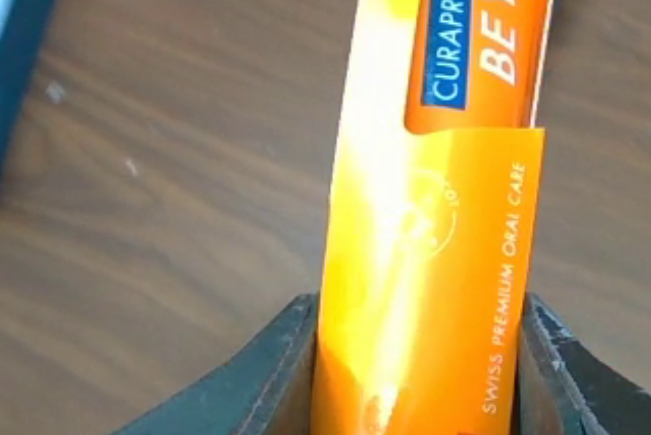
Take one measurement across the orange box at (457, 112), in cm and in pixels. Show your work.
Actual span ≈ 3.4 cm
Edges: (343, 101), (531, 120)
Span in pixels = √((531 − 343)² + (120 − 101)²) = 189 px
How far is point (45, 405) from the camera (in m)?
0.414
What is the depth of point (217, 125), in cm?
47.0
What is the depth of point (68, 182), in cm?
47.4
